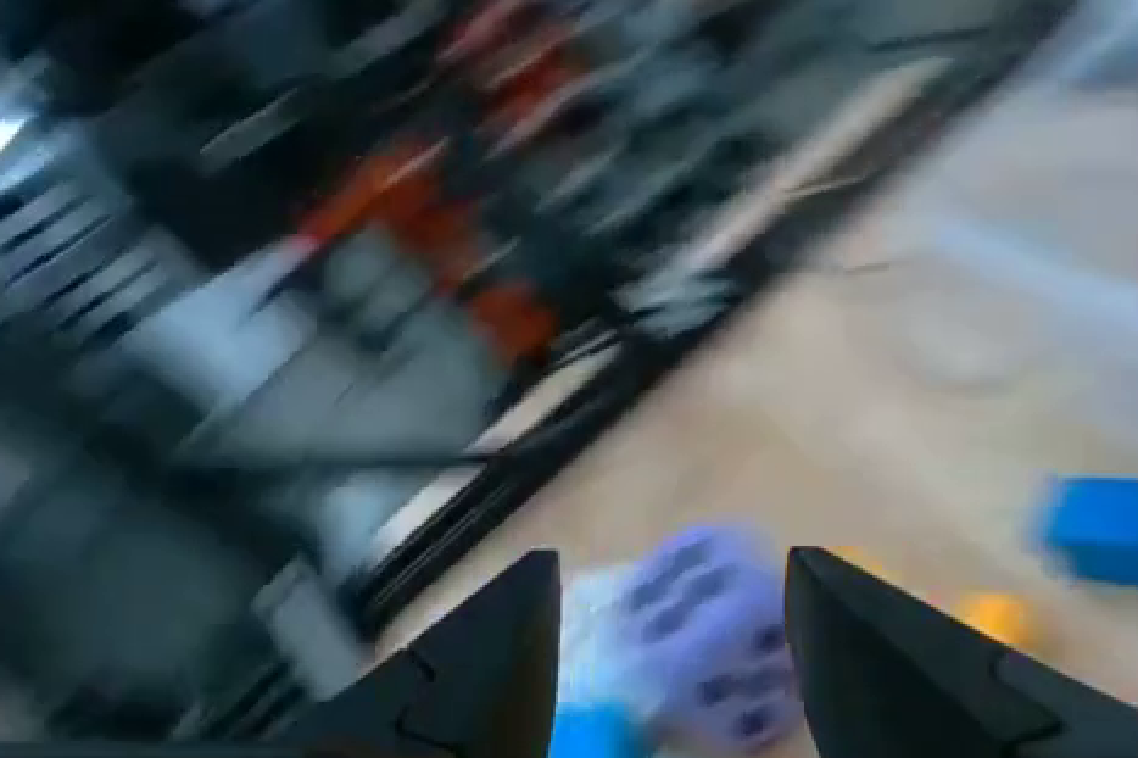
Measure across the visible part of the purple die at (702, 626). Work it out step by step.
True size ≈ 10.1 cm
Opposite edges: (686, 531), (723, 745)
Apparent size = √((723 - 686)² + (745 - 531)²) = 217 px
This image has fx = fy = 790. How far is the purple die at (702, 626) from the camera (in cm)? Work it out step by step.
Depth = focal length · true size / apparent size = 790 · 10.1 / 217 = 36.8 cm
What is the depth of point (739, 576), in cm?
35.4
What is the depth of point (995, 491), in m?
0.39
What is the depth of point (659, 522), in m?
0.56
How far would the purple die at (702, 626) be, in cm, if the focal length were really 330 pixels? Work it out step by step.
Depth = focal length · true size / apparent size = 330 · 10.1 / 217 = 15.4 cm
